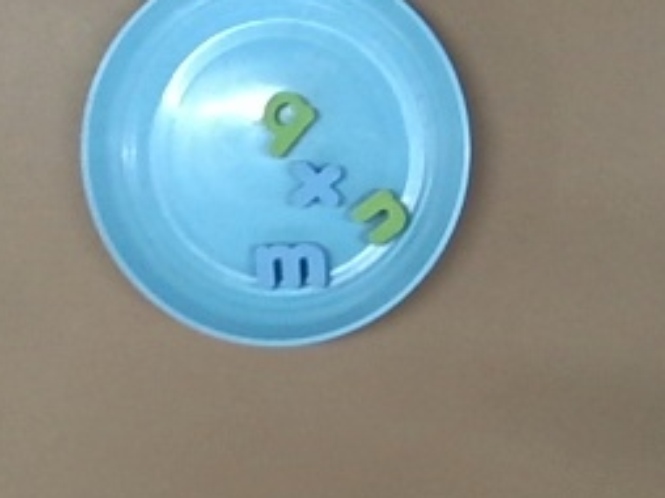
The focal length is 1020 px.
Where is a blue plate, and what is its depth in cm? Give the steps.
Pixel: (273, 140)
Opposite edges: (82, 149), (469, 149)
Span in pixels = 469 − 82 = 387 px
Real span ≈ 19.9 cm
Distance from the camera = focal length × real span ÷ span in pixels = 1020 × 19.9 ÷ 387 = 52.4 cm
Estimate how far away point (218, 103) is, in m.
0.537
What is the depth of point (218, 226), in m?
0.543
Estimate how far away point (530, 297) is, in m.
0.531
